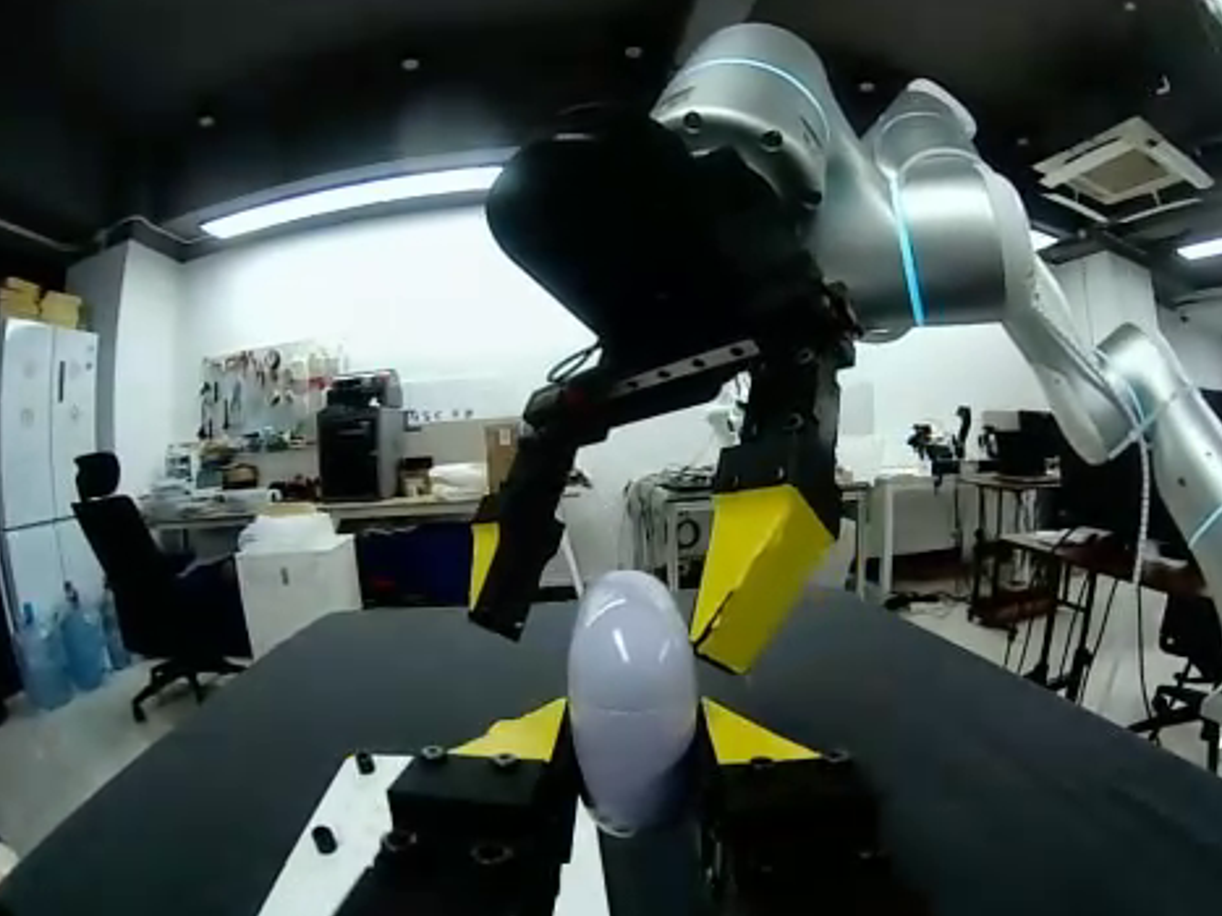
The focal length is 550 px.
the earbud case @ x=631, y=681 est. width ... 1.0 in
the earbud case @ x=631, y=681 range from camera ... 3.8 in
